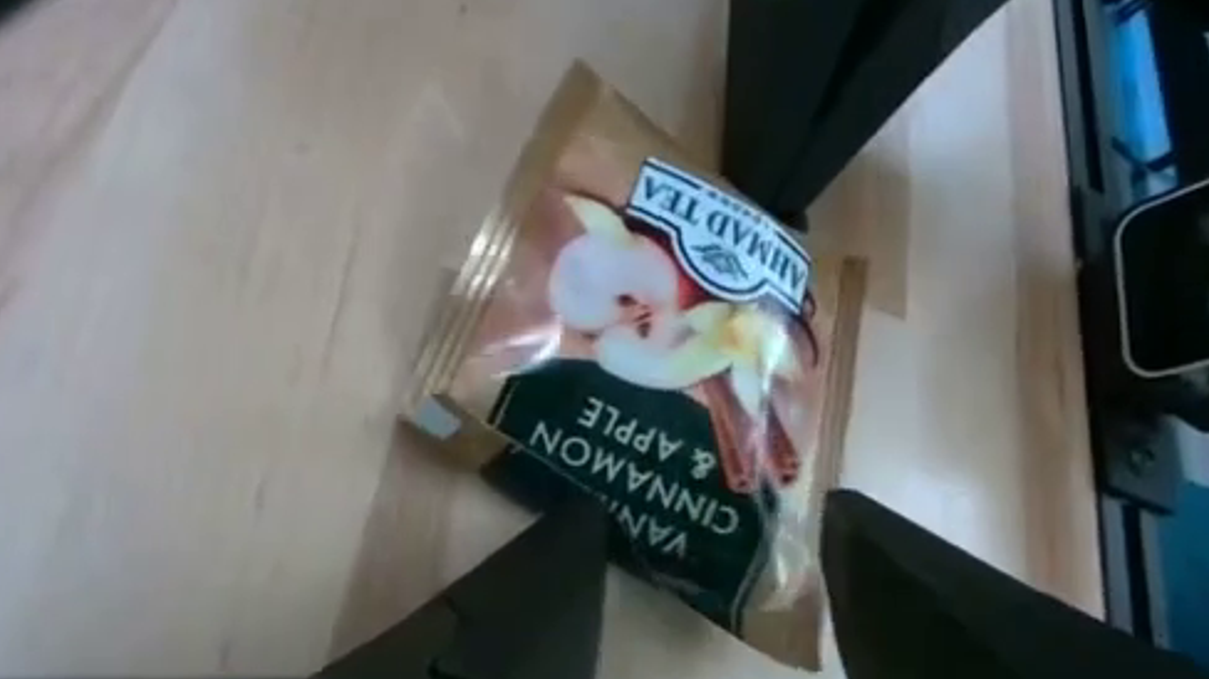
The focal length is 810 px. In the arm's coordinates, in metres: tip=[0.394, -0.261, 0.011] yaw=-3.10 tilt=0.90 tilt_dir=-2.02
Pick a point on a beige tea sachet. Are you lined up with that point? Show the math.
Beige tea sachet: pixel (652, 363)
Spot straight below the gripper: (719, 531)
Offset right in the picture: about -0.016 m
Offset up in the picture: about 0.019 m
Picture right, in the arm's axes = (cos(yaw), sin(yaw)) = (cos(-3.10), sin(-3.10)) = (-0.999, -0.042)
Picture up, in the arm's axes = (-sin(yaw), cos(yaw)) = (0.042, -0.999)
Move = offset right * picture right + offset up * picture up = -0.016 * (-0.999, -0.042) + 0.019 * (0.042, -0.999) = (0.017, -0.018) m
Target = tip + move = (0.394, -0.261) + (0.017, -0.018) = (0.411, -0.279) m
Distance to move = sqrt(0.017^2 + (-0.018)^2) = 0.025 m
Lined up (within 0.02 m)? 0.025 >= 0.02, so no
